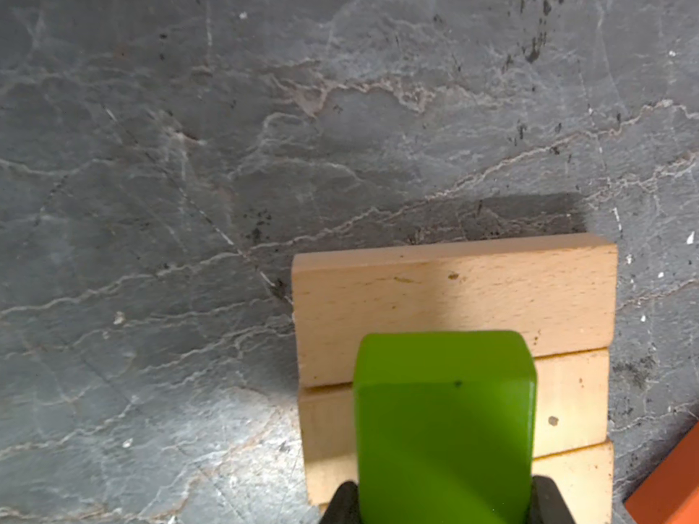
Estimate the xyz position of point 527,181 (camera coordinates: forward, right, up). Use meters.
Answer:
(0.115, 0.045, 0.019)

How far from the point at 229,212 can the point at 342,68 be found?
3.9 cm

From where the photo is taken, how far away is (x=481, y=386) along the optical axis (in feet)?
0.25

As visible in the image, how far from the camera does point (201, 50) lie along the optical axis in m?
0.11

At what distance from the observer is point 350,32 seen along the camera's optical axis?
0.349ft

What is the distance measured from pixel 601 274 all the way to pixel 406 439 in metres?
0.06

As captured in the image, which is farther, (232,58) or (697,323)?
(697,323)

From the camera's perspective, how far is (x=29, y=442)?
0.407ft

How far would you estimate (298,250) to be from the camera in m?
0.12

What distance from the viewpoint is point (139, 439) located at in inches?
4.93

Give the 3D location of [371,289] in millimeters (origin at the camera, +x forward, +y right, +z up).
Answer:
(105, 6, -5)

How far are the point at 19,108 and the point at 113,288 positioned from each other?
0.121ft

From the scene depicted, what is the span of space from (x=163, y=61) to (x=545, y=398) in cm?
10.9

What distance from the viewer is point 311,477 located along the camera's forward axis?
114 mm

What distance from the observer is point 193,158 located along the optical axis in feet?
0.36

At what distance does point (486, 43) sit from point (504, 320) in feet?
0.20

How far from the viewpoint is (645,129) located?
4.46 inches

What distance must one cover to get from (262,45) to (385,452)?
0.261 ft

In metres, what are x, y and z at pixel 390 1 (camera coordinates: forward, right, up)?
(0.105, 0.010, 0.054)
